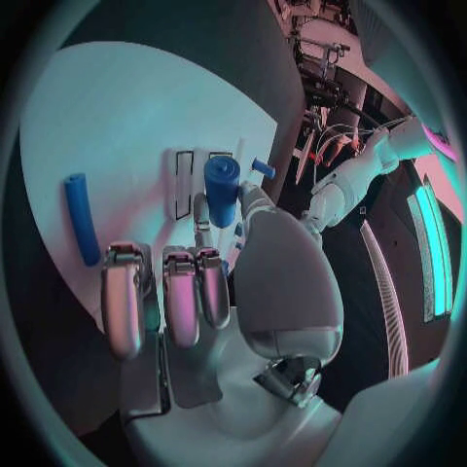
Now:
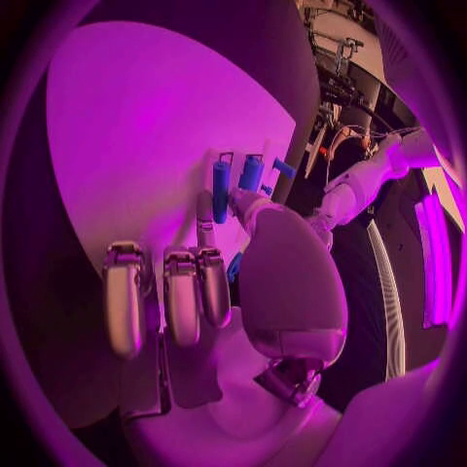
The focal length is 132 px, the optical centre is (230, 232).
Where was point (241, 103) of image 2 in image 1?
[206, 100]
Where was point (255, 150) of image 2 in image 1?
[228, 150]
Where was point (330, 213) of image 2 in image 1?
[318, 215]
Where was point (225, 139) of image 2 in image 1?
[189, 138]
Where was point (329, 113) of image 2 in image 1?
[316, 118]
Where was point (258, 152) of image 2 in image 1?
[232, 152]
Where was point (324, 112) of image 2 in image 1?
[312, 117]
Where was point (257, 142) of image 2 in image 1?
[230, 142]
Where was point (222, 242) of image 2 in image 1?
hidden
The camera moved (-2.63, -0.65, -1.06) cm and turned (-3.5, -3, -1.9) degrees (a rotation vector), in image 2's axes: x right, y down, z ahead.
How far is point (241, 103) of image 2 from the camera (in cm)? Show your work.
Same point in image 1: (206, 100)
Lens distortion: too large to triangulate
Depth ≈ 10.9 cm
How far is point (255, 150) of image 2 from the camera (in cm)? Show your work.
Same point in image 1: (228, 150)
Lens distortion: too large to triangulate
Depth ≈ 17.2 cm
